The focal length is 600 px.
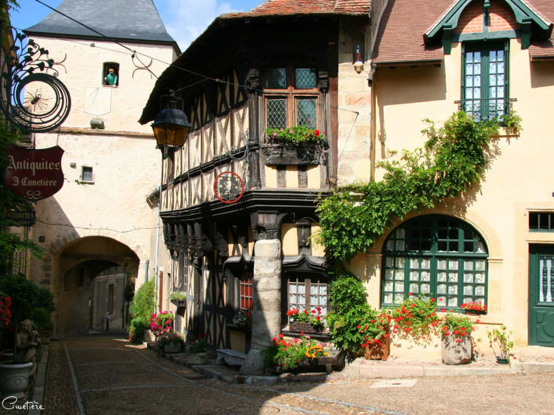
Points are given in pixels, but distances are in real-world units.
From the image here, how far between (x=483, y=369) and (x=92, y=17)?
2022 centimetres

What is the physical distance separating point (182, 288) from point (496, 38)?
34.8ft

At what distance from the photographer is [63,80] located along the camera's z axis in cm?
2139

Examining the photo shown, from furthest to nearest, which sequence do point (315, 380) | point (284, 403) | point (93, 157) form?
1. point (93, 157)
2. point (315, 380)
3. point (284, 403)

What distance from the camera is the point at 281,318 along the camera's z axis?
1022 cm

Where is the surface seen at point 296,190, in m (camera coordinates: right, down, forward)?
(0.32, -0.27, 9.91)

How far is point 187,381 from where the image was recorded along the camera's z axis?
10.5 m

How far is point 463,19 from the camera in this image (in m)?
10.0

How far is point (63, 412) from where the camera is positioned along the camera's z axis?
8.10m

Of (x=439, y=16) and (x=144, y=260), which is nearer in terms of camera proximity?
(x=439, y=16)

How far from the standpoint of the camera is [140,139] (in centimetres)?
2120

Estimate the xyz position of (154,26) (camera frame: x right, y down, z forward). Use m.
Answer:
(-4.63, -6.85, 22.97)

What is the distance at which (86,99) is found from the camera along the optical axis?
834 inches

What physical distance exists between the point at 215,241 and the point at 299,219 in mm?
2897

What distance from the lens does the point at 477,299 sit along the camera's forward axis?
984cm

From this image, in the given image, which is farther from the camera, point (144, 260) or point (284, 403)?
point (144, 260)

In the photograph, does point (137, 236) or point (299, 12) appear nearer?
point (299, 12)

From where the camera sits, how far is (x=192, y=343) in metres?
14.7

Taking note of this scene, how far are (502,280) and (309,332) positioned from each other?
3.23 meters

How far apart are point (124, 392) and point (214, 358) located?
11.4 feet

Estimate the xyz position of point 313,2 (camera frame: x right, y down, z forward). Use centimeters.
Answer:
(63, -350, 1031)

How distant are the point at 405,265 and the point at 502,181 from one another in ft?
6.87

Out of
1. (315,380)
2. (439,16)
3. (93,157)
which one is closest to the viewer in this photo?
(315,380)
